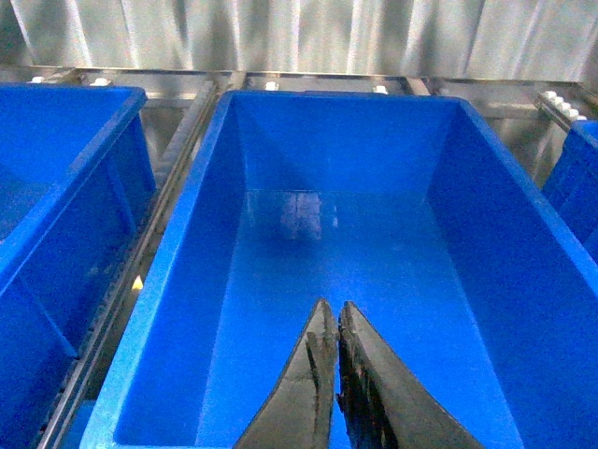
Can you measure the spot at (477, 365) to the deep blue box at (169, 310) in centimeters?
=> about 33.9cm
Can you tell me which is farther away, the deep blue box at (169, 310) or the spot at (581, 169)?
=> the spot at (581, 169)
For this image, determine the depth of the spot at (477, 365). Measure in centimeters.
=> about 41.6cm
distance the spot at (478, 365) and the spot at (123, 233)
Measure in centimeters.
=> about 48.4cm
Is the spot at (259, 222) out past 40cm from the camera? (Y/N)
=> Y
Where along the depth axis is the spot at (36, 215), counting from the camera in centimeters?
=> about 32.4cm
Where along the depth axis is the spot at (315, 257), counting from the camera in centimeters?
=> about 54.1cm
